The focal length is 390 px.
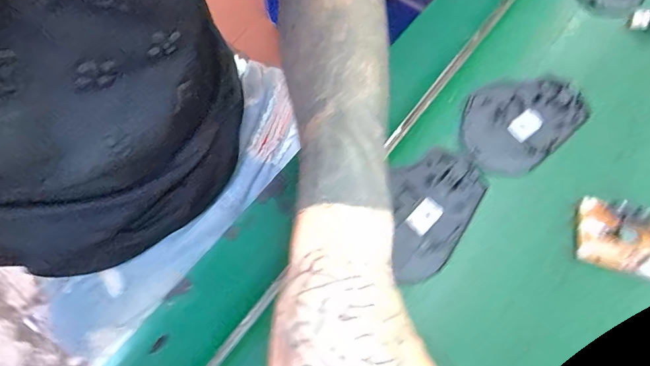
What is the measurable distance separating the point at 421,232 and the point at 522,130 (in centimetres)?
12.2

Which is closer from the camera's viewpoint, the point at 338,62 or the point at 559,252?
the point at 338,62

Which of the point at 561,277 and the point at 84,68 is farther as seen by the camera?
the point at 561,277

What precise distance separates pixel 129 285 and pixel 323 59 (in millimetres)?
324

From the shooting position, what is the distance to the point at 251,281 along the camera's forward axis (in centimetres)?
26.8

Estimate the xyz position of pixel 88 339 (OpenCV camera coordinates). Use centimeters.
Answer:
(-24.0, 15.9, 39.1)

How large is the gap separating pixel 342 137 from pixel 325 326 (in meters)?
0.101

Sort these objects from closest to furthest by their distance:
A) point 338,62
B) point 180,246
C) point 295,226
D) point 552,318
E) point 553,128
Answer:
1. point 295,226
2. point 338,62
3. point 552,318
4. point 553,128
5. point 180,246

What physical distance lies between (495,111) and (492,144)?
0.030 m

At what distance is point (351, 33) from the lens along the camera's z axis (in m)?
0.241

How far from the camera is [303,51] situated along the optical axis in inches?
9.63

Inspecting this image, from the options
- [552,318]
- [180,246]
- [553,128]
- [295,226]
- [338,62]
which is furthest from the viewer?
[180,246]

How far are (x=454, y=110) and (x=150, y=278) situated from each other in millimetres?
349

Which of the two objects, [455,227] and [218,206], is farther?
[218,206]

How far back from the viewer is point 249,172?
46.1 centimetres

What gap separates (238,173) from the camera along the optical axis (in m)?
0.457

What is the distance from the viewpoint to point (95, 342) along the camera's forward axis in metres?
0.390

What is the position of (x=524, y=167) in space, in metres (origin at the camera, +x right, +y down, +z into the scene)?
(0.156, -0.012, 0.306)

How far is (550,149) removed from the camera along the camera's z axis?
30.9 cm

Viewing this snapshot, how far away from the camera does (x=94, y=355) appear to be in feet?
1.272

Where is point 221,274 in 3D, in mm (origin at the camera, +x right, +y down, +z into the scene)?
(-72, 63, 267)

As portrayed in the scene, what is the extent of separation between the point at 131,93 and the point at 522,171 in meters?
0.293

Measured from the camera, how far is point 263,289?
267 mm
